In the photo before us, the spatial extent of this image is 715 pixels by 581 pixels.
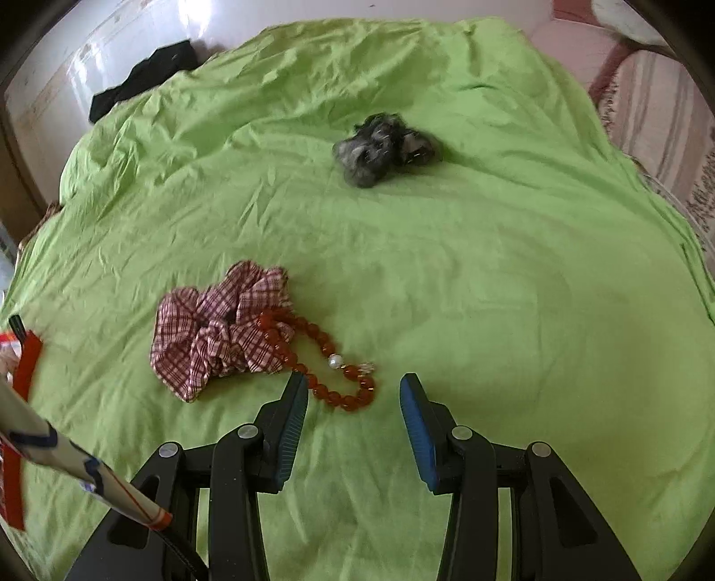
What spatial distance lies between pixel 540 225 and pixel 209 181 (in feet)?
1.170

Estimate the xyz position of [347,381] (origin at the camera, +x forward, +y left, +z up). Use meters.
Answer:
(0.138, 0.002, -0.037)

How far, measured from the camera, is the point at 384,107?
11.02 inches

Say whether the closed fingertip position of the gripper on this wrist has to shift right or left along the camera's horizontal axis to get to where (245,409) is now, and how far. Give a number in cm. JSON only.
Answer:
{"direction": "left", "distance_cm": 5.8}

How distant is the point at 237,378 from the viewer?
141 millimetres

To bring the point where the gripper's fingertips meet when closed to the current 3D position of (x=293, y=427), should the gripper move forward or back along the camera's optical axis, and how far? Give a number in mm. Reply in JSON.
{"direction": "back", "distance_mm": 44}

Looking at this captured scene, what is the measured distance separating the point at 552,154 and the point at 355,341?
0.905 feet

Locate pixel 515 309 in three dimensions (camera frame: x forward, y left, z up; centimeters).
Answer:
(14.4, -9.7, -0.1)

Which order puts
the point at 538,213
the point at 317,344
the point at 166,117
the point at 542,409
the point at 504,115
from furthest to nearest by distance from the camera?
the point at 166,117
the point at 504,115
the point at 538,213
the point at 317,344
the point at 542,409

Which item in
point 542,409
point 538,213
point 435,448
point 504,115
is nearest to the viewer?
point 435,448

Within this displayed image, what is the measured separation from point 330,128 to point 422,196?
171 millimetres

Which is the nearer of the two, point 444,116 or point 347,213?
point 347,213

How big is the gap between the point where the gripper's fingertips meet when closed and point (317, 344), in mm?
35

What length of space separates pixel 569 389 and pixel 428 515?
9.8cm

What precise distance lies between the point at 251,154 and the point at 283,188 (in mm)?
103

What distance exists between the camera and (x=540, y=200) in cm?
19.3

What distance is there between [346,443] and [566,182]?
0.298 m

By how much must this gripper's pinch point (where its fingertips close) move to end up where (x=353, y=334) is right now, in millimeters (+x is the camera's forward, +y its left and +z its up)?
(25, 1, 22)

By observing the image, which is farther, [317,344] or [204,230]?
[204,230]

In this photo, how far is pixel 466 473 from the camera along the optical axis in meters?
0.060

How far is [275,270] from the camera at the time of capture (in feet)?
0.519

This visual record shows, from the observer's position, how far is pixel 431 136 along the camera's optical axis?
22.4cm

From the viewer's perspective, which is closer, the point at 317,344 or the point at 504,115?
the point at 317,344

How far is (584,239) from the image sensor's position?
6.42 inches

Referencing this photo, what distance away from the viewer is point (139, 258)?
0.705 ft

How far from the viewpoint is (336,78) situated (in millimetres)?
266

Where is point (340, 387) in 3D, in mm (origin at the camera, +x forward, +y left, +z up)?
(136, 6, -40)
